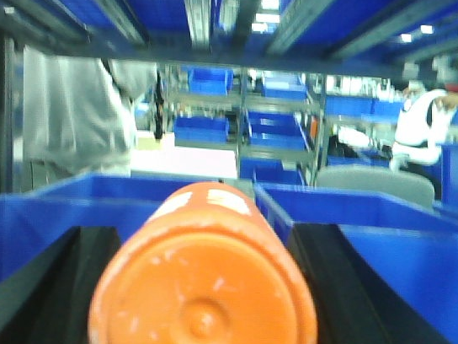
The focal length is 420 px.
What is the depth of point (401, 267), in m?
0.602
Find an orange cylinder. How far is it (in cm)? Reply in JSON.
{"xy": [202, 295], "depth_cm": 8.8}
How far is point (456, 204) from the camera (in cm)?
101.4
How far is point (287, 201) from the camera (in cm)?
104.2
